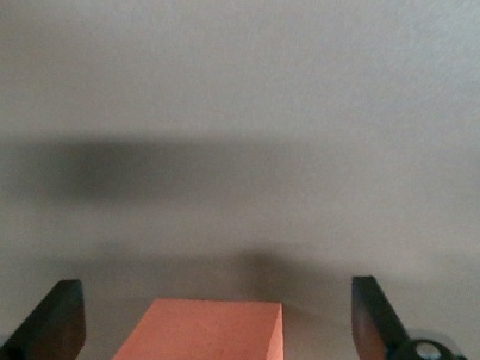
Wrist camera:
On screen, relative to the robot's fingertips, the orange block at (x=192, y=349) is lower.
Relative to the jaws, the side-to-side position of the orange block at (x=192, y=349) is 11 millimeters to the left.
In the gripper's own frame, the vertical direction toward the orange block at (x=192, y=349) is down.
